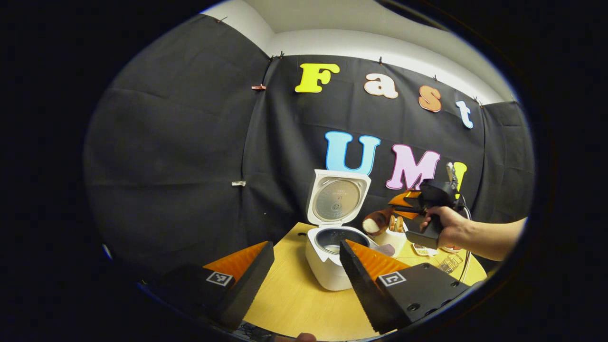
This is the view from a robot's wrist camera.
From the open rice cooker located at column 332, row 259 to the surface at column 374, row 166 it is 26.7 inches.
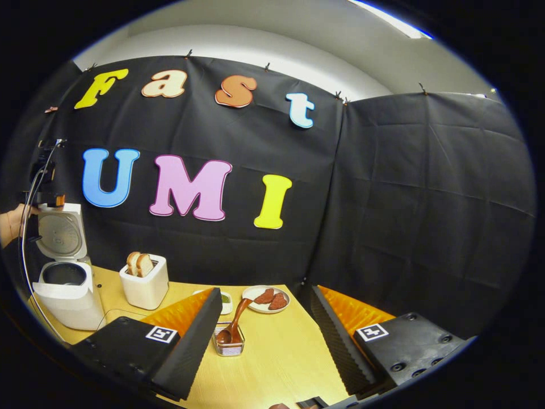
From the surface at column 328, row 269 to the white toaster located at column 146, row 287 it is 35.3 inches.
